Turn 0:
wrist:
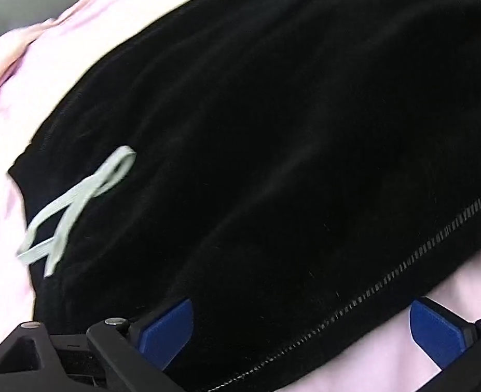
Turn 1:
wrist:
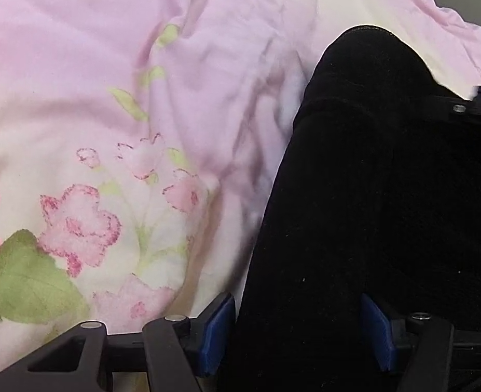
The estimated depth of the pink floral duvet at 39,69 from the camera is 0.165 m.
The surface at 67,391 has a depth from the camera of 0.065 m.
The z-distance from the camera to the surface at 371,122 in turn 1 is 0.184 m.
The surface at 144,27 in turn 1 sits 0.218 m from the camera.
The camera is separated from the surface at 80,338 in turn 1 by 0.090 m.
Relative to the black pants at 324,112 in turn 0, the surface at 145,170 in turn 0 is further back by 0.085 m.
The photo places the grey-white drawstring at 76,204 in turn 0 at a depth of 0.343 m.
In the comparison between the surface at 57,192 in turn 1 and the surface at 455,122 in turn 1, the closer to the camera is the surface at 57,192 in turn 1.
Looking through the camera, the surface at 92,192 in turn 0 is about 0.342 m away.
